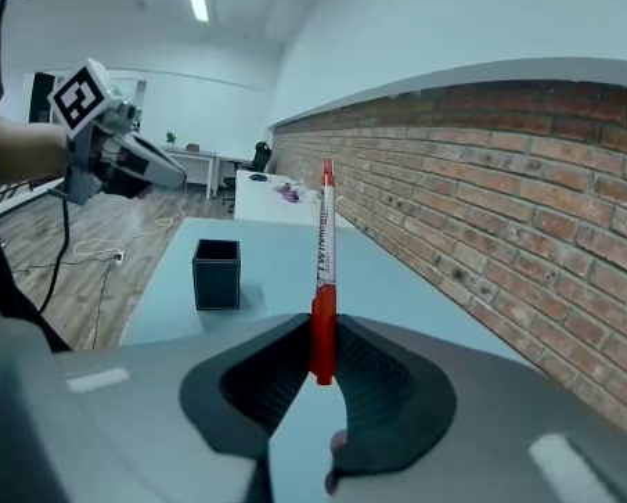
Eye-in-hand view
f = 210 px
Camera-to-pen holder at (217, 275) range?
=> 0.35 m
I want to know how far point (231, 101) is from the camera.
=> 3.00 m
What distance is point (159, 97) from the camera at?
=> 2.62 m
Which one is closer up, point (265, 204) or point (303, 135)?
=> point (265, 204)
